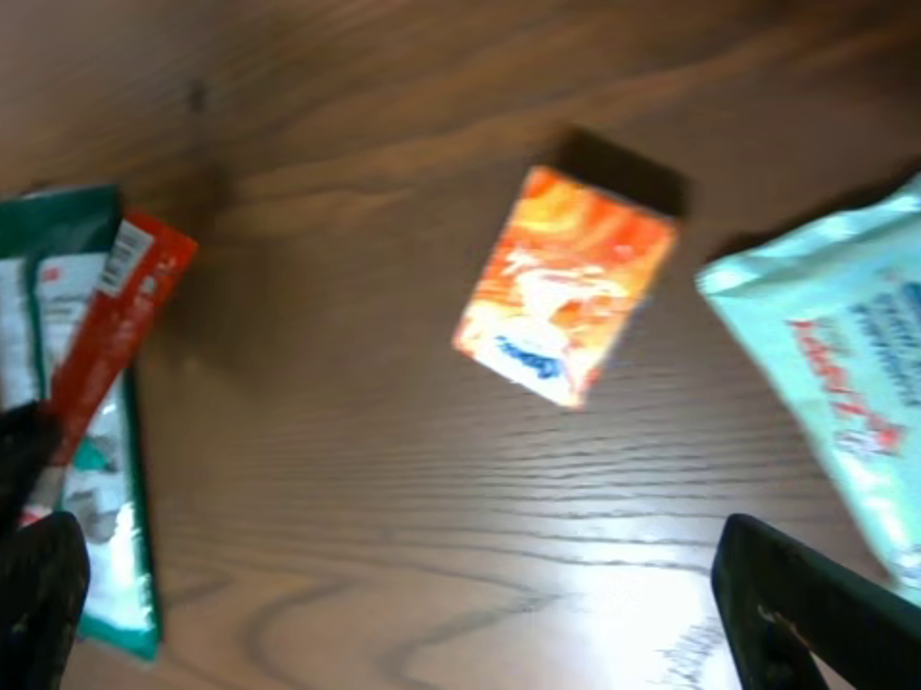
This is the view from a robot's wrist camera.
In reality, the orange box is 2.0 inches wide.
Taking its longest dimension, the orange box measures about 2.8 inches.
